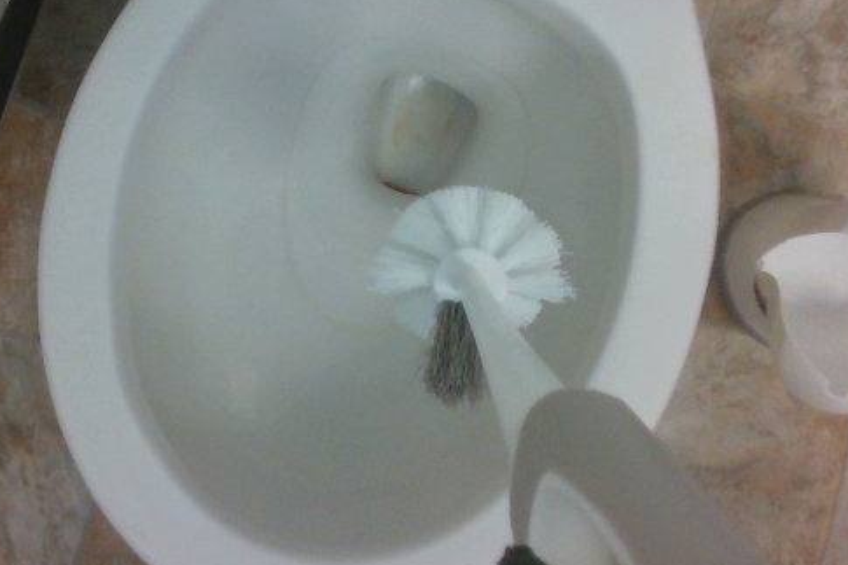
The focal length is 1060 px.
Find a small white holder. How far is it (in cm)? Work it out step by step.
Position in the image: (808, 259)
Edge pixels: (807, 196), (807, 403)
Size in pixels = 403 - 196 = 207 px
Actual size: about 17.7 cm
Distance from the camera = focal length * actual size / size in pixels = 1060 * 17.7 / 207 = 90.6 cm
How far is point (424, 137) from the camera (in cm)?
82.7
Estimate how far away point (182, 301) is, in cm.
63.1
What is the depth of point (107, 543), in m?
0.89
